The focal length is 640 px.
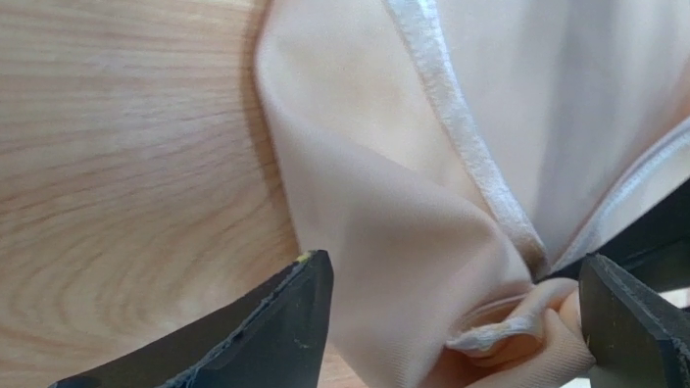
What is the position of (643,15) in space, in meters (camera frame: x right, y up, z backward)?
(0.129, 0.078, -0.257)

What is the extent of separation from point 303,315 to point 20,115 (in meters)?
0.068

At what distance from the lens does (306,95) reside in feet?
0.560

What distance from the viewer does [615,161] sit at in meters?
0.259

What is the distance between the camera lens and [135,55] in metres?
0.146

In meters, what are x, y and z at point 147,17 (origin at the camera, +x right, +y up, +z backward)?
(-0.042, 0.038, -0.147)

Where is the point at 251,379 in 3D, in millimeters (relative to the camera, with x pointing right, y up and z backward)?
(-13, -27, -97)

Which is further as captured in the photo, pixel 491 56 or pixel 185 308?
pixel 491 56

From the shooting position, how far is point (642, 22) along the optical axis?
0.257 meters

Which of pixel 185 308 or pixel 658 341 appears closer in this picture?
pixel 658 341

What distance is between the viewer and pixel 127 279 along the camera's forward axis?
0.152 meters

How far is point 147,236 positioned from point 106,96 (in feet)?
0.105

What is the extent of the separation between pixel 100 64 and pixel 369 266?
0.079m

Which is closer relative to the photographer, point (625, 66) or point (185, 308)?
point (185, 308)

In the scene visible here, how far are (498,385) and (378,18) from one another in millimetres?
105

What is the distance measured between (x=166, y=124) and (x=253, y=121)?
21mm

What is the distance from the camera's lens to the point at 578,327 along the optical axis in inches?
5.54

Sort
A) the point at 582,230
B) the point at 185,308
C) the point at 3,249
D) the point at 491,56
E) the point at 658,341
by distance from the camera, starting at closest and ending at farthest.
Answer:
the point at 658,341 → the point at 3,249 → the point at 185,308 → the point at 491,56 → the point at 582,230

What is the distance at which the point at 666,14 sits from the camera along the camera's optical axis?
26.6 cm

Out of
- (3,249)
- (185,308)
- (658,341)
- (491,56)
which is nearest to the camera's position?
(658,341)

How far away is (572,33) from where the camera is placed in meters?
0.234

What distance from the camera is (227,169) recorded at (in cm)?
16.2

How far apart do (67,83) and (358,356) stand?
3.61 inches
